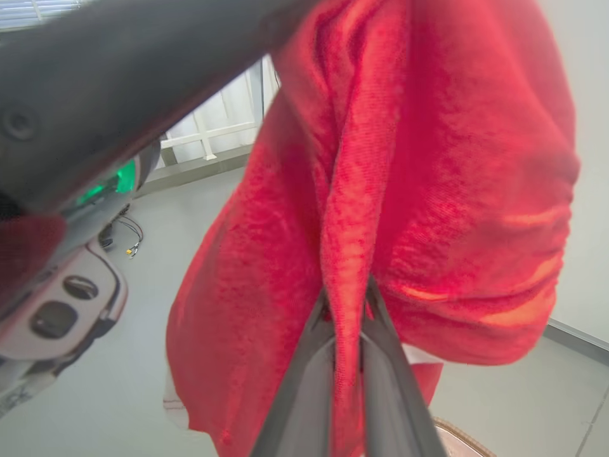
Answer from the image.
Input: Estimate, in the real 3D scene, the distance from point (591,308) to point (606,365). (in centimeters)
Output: 12.8
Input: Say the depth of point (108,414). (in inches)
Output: 21.3
